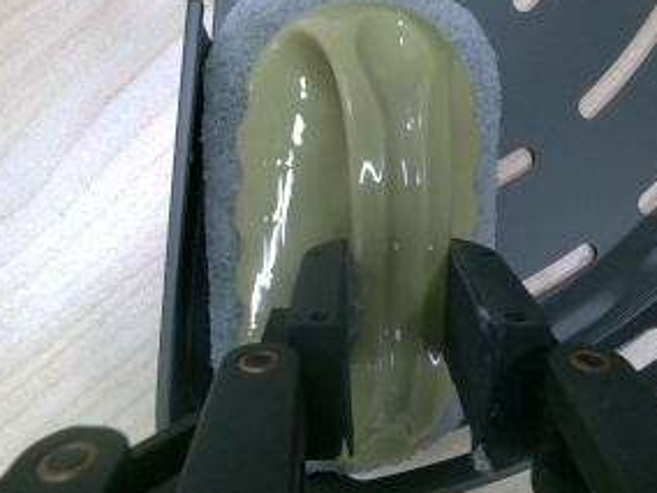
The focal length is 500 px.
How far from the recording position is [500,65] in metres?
0.156

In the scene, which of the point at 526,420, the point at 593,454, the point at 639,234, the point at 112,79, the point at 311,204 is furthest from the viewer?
the point at 639,234

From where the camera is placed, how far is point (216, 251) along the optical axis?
138mm

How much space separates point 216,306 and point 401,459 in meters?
0.065

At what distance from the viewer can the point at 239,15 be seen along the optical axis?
12.4cm

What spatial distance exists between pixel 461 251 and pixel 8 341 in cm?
13.6

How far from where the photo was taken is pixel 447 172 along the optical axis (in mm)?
102

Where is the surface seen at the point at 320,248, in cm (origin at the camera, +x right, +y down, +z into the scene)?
(-0.1, 0.0, 9.7)

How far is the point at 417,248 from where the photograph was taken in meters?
0.098

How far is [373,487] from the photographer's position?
0.455ft

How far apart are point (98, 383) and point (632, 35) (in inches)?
8.00

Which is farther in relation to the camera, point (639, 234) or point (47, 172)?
point (639, 234)

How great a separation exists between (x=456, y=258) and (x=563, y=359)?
0.101 ft

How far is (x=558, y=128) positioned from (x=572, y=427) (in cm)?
12.6

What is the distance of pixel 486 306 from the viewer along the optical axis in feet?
0.260

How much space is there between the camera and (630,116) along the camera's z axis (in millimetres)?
163

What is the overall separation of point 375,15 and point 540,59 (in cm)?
8.3

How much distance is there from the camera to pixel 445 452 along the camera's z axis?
0.568 feet

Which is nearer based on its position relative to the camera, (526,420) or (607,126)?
(526,420)

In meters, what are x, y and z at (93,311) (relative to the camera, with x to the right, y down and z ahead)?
(-0.070, 0.020, 0.154)

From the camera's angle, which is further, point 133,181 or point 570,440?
point 133,181

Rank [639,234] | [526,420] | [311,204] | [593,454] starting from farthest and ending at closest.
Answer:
[639,234] > [311,204] > [526,420] > [593,454]

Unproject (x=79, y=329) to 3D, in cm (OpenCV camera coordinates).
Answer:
(-7.5, 2.5, 15.4)
